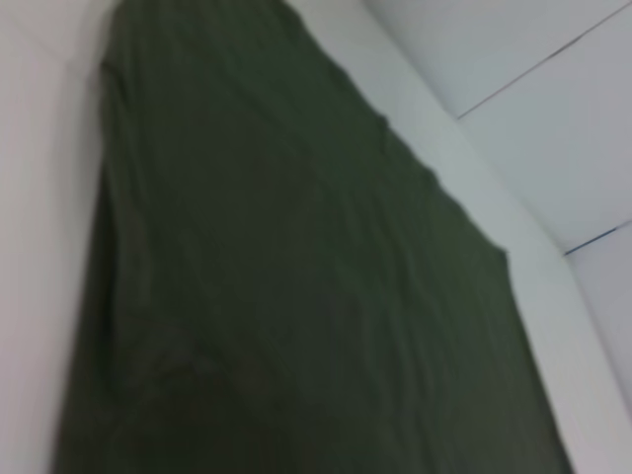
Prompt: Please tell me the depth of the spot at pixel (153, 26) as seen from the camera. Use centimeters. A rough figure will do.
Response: 34 cm

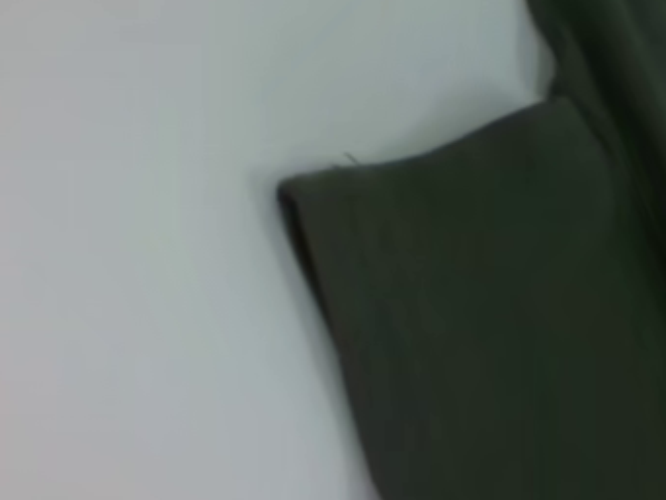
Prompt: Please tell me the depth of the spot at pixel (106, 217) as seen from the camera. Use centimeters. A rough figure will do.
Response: 21 cm

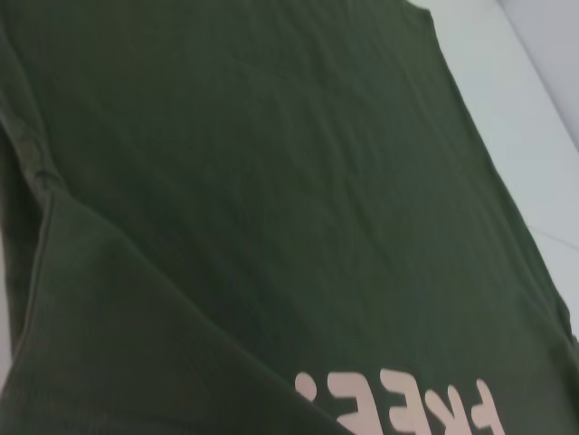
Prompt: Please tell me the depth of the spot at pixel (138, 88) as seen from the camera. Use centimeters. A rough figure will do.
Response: 29 cm

